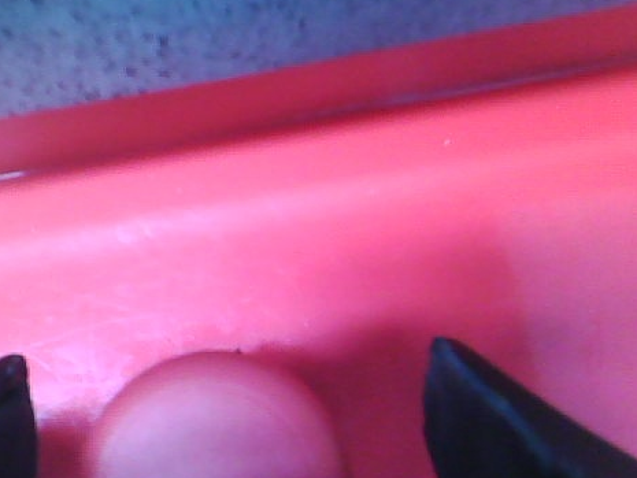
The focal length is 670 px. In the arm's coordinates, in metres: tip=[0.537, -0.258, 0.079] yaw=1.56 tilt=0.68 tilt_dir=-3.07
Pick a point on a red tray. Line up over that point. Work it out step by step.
Red tray: at (107, 239)
Going straight down, the gripper lands at: (240, 401)
Gap right in the image: about -0.036 m
Gap up in the image: about 0.044 m
Image right, in the arm's axes = (cos(yaw), sin(yaw)) = (cos(1.56), sin(1.56)) = (0.011, 1.000)
Image up, in the arm's axes = (-sin(yaw), cos(yaw)) = (-1.000, 0.011)
Move = gap right * image right + gap up * image up = -0.036 * (0.011, 1.000) + 0.044 * (-1.000, 0.011) = (-0.044, -0.036) m
New position = tip + move = (0.537, -0.258) + (-0.044, -0.036) = (0.493, -0.294) m
Distance to move = sqrt((-0.044)^2 + (-0.036)^2) = 0.057 m
Lined up before moving (within 0.02 m)? 0.057 >= 0.02, so no
